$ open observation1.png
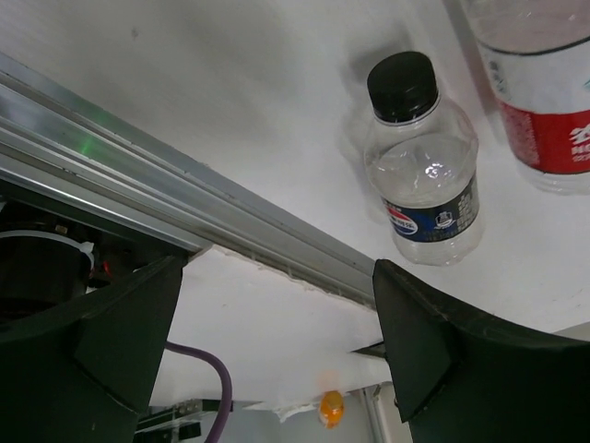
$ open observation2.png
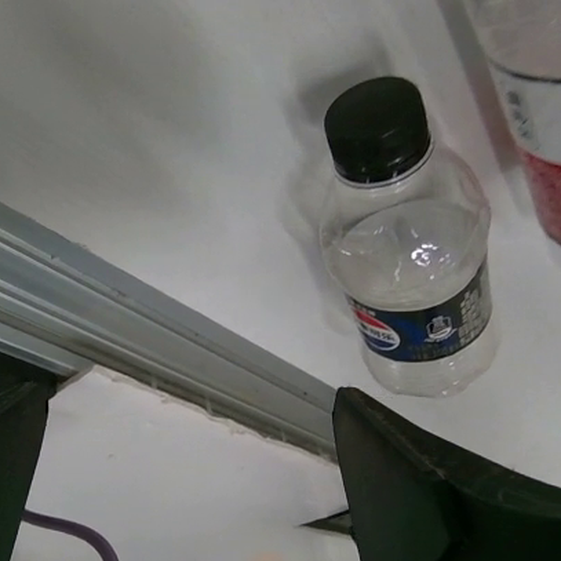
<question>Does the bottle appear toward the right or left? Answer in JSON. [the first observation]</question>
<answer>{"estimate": "right"}</answer>
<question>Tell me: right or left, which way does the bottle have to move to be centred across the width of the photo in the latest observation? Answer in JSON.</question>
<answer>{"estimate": "left"}</answer>
